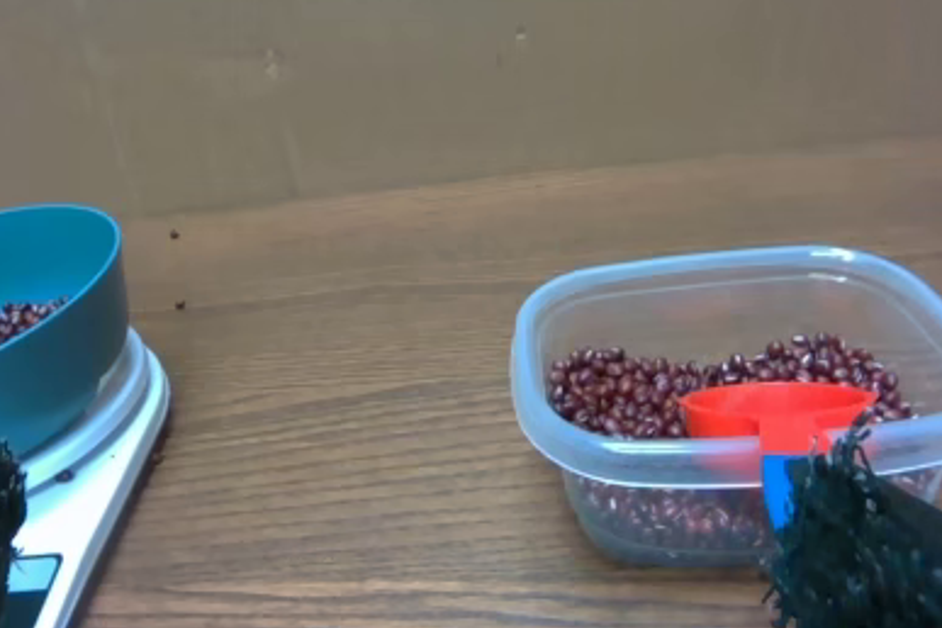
Relative to the fingertips, is the scale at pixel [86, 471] or the bowl at pixel [32, 254] nearer? Answer: The closer one is the scale.
